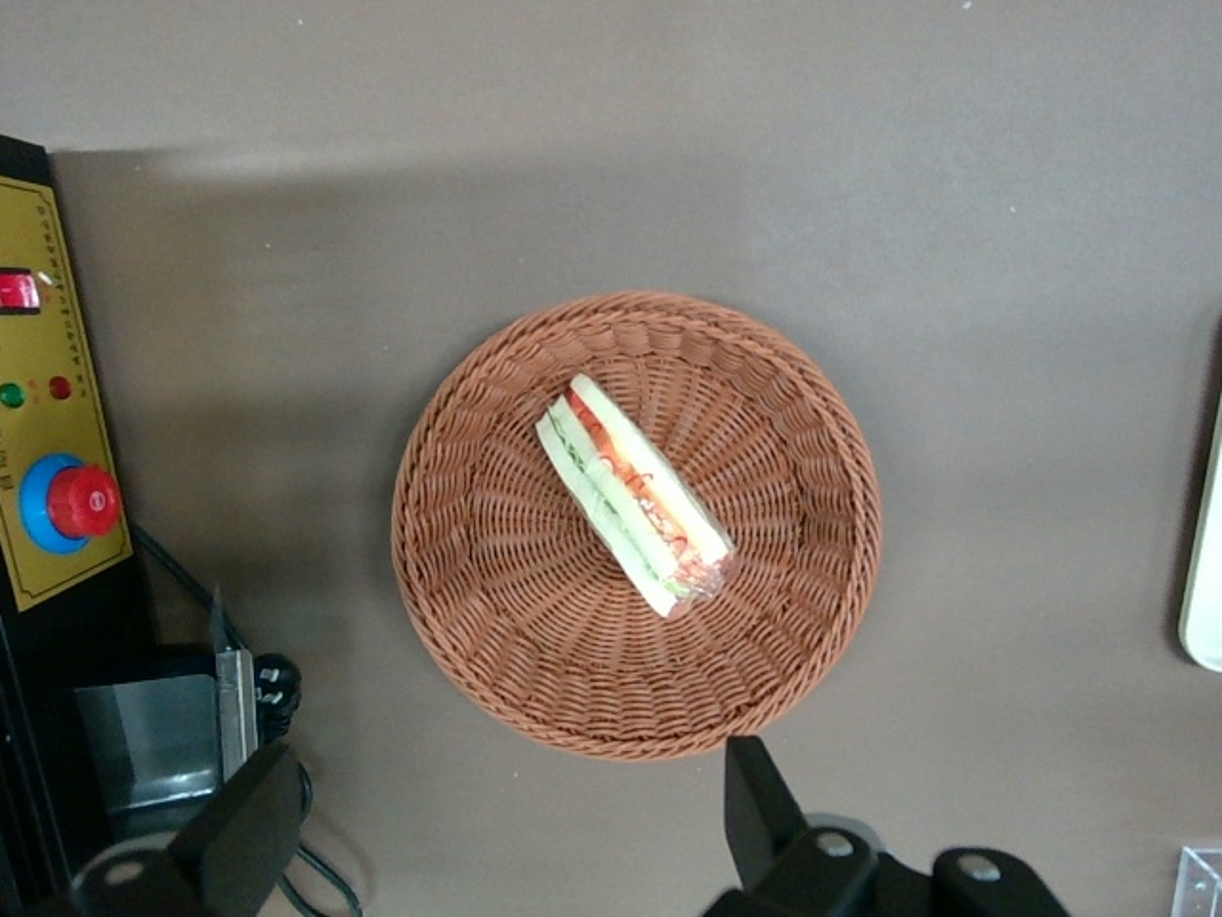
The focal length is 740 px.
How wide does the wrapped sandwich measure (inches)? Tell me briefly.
In reality, the wrapped sandwich is 2.1 in wide.
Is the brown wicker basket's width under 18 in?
yep
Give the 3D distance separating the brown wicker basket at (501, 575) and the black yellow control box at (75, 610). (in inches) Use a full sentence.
A string stretched from the brown wicker basket at (501, 575) to the black yellow control box at (75, 610) would measure 9.7 in.
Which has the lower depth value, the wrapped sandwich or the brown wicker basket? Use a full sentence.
Comparing the wrapped sandwich with the brown wicker basket, the nearer to the camera is the wrapped sandwich.
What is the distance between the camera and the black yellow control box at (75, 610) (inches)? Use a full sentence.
The black yellow control box at (75, 610) is at a depth of 16.8 in.
